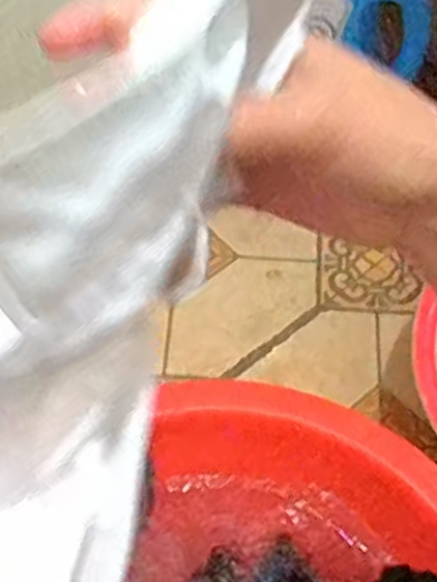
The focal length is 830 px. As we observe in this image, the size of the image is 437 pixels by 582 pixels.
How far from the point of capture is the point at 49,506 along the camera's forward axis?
0.932ft

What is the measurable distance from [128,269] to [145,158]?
35 mm

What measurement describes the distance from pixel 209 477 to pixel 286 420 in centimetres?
8.5

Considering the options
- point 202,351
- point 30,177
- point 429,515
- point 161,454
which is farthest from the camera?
point 202,351

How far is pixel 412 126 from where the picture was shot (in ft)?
0.925

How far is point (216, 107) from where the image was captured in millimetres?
224

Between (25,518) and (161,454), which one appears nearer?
(25,518)

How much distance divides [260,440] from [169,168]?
47.1 centimetres

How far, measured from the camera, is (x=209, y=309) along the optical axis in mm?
832

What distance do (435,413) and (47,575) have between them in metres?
0.427

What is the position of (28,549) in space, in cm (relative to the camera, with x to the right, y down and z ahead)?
(-6.8, 9.2, 28.7)

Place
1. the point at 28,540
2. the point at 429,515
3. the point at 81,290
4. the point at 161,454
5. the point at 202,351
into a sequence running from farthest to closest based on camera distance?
1. the point at 202,351
2. the point at 161,454
3. the point at 429,515
4. the point at 28,540
5. the point at 81,290

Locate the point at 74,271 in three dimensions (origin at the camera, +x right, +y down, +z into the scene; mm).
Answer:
(-36, -4, 208)

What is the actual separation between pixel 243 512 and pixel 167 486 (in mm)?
67

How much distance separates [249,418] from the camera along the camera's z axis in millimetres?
653

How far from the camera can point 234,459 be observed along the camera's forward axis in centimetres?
66.9

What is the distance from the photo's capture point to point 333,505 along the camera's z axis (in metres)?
0.645

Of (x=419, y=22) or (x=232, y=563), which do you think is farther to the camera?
(x=419, y=22)

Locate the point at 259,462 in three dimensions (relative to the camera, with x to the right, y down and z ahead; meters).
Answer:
(0.033, 0.140, 0.665)

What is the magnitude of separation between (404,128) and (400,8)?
599mm

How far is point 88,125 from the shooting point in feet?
0.612

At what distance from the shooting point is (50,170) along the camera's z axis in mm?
183

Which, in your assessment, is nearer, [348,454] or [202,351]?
[348,454]
